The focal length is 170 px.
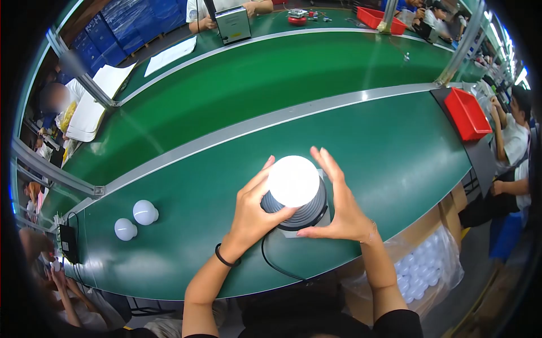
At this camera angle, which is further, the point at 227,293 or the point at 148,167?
the point at 148,167

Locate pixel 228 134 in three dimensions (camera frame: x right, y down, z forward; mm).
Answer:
(-117, -82, 396)

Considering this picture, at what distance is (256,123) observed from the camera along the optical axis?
1.330ft

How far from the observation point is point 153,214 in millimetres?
324

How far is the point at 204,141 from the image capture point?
1.280 feet

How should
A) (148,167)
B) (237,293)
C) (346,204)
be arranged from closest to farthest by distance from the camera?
(346,204)
(237,293)
(148,167)

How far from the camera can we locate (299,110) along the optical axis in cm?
42.2

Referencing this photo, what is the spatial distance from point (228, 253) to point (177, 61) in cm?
79.1

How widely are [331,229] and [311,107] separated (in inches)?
12.44

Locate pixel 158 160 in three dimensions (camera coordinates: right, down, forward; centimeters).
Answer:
(-31.6, -2.2, 38.5)

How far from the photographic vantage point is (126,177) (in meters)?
0.38

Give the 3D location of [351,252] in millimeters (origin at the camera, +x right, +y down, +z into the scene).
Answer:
(156, 177, 310)

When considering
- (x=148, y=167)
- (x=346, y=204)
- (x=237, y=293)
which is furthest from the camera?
(x=148, y=167)

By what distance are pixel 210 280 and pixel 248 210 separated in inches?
6.06

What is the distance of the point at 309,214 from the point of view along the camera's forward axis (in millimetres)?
249

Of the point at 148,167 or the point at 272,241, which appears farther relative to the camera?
the point at 148,167

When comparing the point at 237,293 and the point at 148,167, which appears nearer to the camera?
the point at 237,293

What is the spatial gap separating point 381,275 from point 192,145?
0.50 m

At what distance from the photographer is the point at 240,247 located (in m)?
0.23

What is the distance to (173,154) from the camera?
384 mm

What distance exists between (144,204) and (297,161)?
14.30 inches

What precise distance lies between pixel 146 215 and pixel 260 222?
29.3cm

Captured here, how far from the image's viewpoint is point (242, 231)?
0.736 ft
